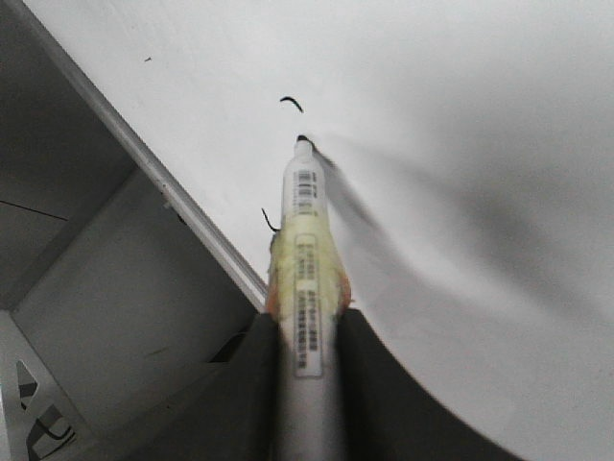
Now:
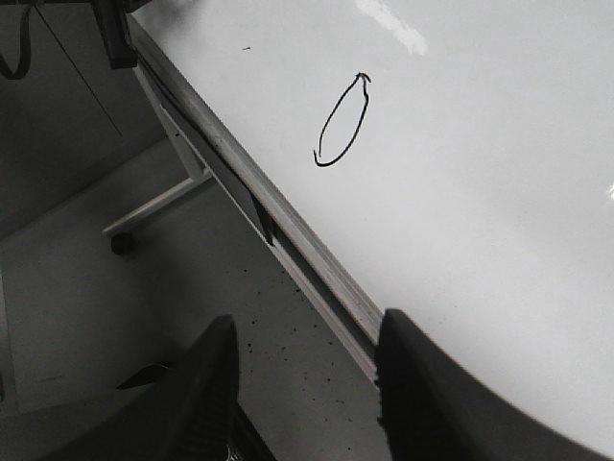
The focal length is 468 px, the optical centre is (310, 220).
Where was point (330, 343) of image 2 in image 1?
hidden
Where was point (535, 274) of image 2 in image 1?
out of view
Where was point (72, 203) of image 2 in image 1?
[131, 179]
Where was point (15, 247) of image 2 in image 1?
[94, 233]
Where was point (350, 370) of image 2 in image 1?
hidden
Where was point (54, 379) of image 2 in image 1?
[159, 352]
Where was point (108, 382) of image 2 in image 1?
[206, 349]
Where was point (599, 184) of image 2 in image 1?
out of view
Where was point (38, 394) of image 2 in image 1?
[149, 367]
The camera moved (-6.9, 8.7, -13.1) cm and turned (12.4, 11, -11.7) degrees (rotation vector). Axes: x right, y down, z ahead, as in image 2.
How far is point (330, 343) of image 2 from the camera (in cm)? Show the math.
Match in image 1: hidden, so can't triangulate
Depth by eye ~ 114.3 cm
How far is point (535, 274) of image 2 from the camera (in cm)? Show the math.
Match in image 1: out of view, so can't triangulate
Depth by eye ~ 25.5 cm
